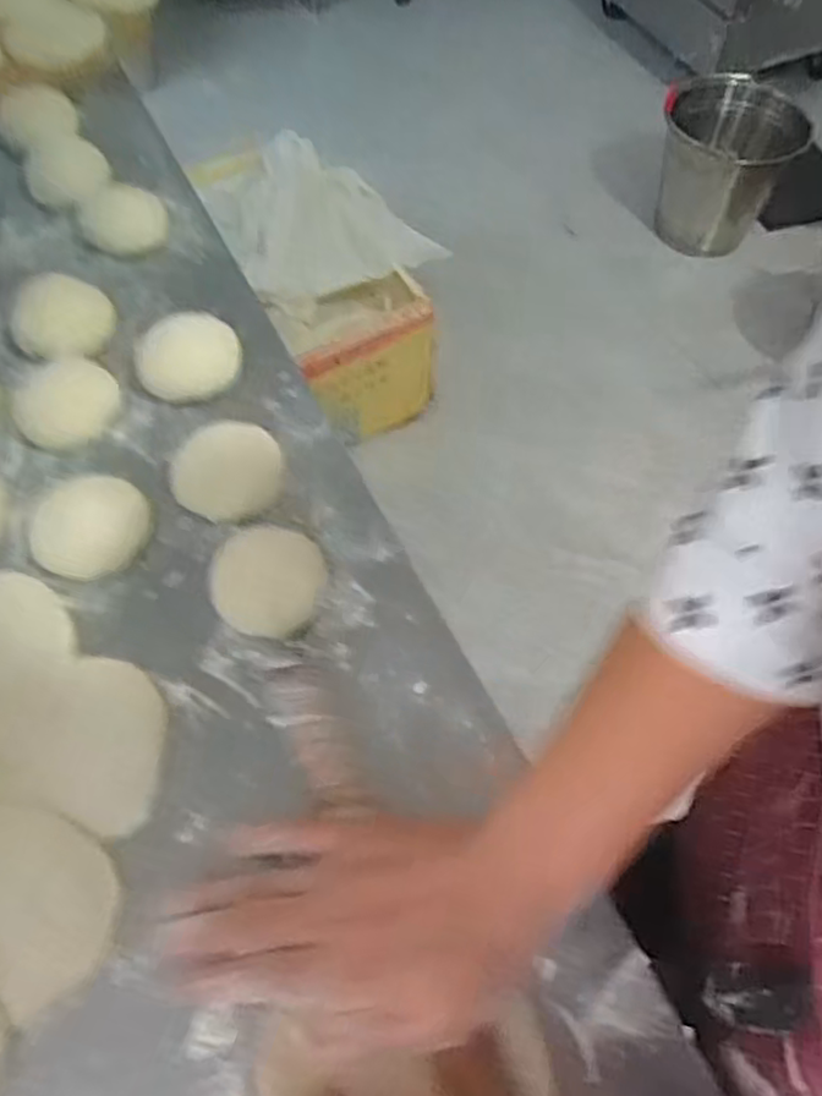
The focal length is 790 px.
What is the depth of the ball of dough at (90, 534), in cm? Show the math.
Endpoints: (27, 528), (152, 528)
Physical span: about 7.5 cm
Span in pixels = 152 - 27 = 125 px
Depth = focal length * physical span / span in pixels = 790 * 7.5 / 125 = 47.4 cm
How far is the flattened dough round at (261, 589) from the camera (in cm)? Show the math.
Endpoints: (209, 581), (328, 581)
Physical span: about 6.8 cm
Span in pixels = 328 - 209 = 119 px
Depth = focal length * physical span / span in pixels = 790 * 6.8 / 119 = 45.1 cm
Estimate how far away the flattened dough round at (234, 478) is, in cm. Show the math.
Endpoints: (168, 472), (284, 472)
Physical span: about 7.4 cm
Span in pixels = 284 - 168 = 116 px
Depth = focal length * physical span / span in pixels = 790 * 7.4 / 116 = 50.4 cm
